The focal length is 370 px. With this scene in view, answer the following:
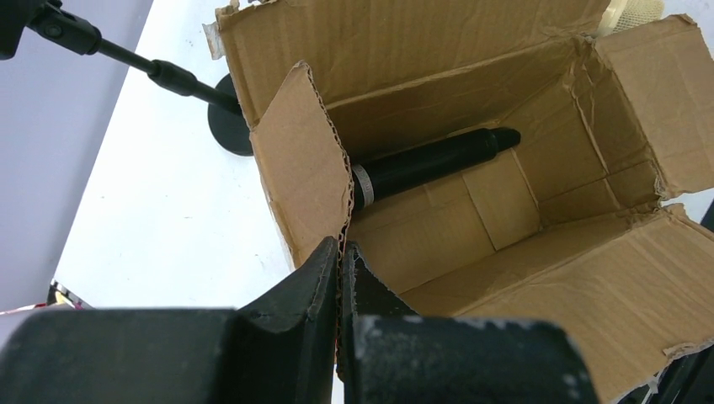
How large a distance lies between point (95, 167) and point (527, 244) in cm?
58.9

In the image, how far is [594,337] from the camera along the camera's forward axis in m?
0.188

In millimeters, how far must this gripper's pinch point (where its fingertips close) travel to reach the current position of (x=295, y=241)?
25

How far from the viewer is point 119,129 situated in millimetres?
525

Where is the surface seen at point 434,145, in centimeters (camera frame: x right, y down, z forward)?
(6.8, -5.2, 31.1)

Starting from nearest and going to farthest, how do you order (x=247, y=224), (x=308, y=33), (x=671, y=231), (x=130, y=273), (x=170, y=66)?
(x=308, y=33)
(x=671, y=231)
(x=170, y=66)
(x=247, y=224)
(x=130, y=273)

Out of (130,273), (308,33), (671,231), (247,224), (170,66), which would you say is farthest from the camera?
(130,273)

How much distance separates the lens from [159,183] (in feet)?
1.651

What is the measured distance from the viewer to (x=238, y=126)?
1.479ft

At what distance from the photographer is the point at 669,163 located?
231 mm

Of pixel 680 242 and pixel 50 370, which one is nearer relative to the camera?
pixel 50 370

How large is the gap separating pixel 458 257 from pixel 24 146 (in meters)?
0.551

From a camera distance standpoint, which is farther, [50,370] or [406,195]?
[406,195]

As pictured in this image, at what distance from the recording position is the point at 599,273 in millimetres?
214

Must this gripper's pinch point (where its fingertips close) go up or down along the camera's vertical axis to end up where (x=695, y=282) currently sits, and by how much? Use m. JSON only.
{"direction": "down", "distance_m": 0.026}

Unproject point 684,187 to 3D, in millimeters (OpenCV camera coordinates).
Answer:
(210, -12, 229)

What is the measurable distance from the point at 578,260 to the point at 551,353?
22.7cm

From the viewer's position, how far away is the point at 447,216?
35.0 cm

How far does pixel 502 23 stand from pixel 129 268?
54.7cm

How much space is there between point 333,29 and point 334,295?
122 mm

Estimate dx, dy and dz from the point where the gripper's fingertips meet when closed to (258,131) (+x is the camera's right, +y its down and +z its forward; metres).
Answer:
(-0.043, -0.054, 0.031)

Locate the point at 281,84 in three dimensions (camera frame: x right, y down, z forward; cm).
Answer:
(-3.6, -5.9, 17.7)

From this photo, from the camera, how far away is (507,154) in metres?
0.360

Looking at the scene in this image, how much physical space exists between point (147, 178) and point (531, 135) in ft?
1.600

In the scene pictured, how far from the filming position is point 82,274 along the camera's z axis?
544 millimetres

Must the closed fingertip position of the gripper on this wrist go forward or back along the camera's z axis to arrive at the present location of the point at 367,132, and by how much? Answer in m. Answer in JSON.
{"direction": "forward", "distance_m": 0.108}

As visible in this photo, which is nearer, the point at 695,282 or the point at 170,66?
the point at 695,282
